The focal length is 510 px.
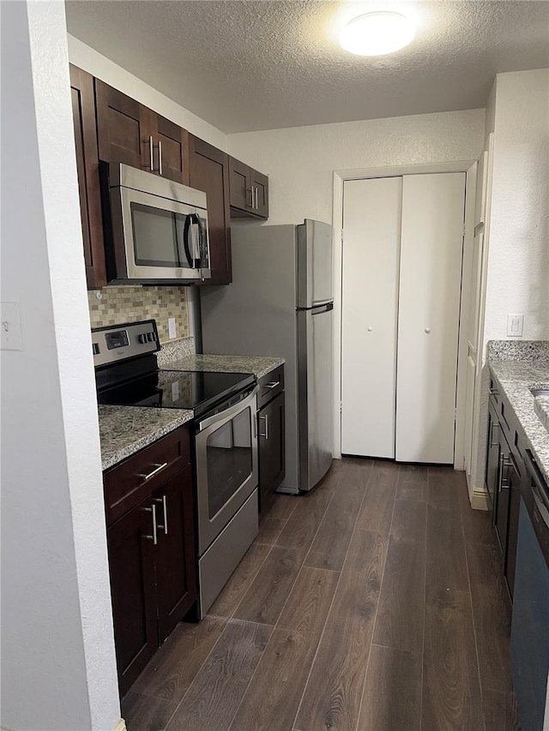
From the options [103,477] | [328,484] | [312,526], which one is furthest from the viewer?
[328,484]

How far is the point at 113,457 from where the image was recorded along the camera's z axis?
1477 mm

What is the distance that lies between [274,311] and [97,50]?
1580 millimetres

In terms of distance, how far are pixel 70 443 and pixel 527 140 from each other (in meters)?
2.70

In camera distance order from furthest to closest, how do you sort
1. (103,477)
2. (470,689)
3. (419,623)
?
(419,623), (470,689), (103,477)

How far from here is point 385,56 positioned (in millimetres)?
2441

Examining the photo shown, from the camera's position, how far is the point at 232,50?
232cm

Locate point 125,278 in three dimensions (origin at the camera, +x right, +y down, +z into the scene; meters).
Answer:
(-0.58, -0.34, 1.99)

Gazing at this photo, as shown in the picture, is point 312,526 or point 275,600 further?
point 312,526

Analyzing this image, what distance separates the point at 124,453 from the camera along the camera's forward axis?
5.02 ft

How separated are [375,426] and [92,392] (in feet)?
9.22

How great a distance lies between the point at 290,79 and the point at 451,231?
1.49 meters

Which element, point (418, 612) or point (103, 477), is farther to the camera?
point (418, 612)

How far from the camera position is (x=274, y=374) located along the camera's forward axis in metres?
3.05

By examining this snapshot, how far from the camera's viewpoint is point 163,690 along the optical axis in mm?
1758

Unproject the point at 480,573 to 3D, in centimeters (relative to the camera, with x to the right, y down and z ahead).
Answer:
(96, 97, 239)

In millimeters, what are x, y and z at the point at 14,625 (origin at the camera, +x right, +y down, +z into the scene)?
(-728, 727, 1439)

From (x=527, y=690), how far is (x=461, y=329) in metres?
2.51

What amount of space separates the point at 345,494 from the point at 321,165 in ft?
7.40

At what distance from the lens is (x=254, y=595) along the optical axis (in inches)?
90.0

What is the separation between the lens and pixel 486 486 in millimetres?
2891

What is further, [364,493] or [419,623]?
[364,493]

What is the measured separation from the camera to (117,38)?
2195 millimetres
